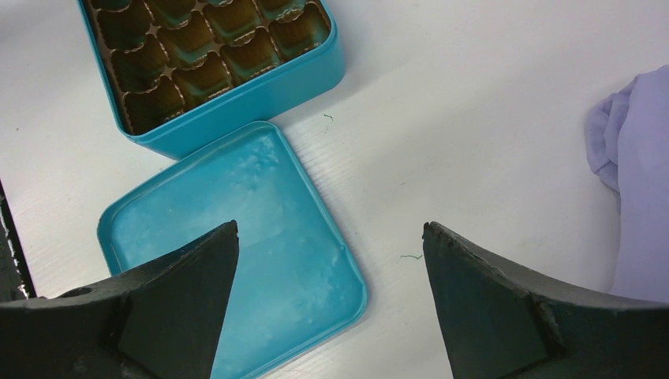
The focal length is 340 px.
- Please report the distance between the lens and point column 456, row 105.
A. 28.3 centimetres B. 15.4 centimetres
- A
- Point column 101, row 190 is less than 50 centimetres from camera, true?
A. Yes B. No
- A
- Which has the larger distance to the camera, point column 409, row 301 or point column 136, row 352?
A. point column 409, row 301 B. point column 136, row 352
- A
